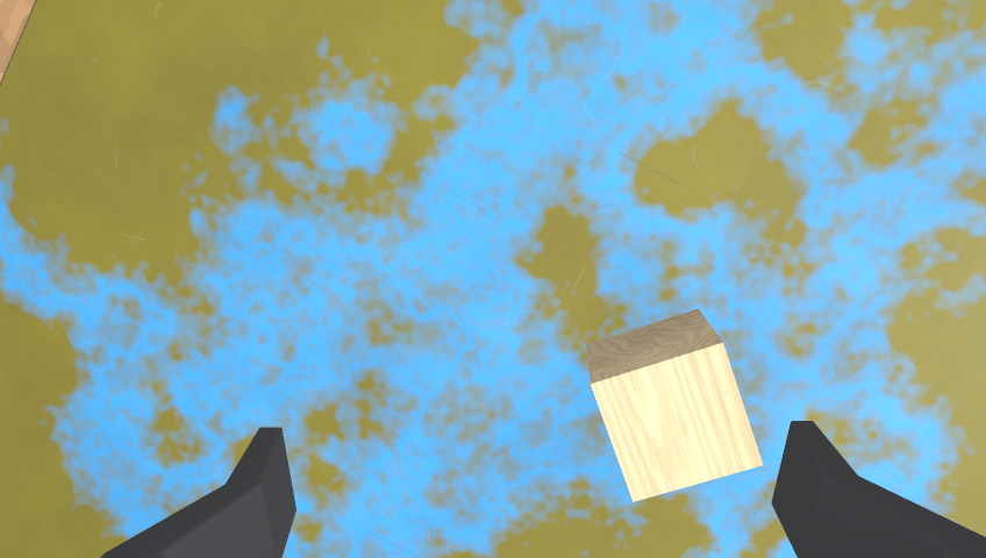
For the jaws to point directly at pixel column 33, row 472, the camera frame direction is down.
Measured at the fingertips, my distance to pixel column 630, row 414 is four inches.
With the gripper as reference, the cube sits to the right.
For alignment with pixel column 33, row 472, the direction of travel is left.
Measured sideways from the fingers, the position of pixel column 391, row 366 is two inches to the left.
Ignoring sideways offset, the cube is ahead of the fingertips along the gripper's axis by three inches.
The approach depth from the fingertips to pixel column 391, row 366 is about five inches.
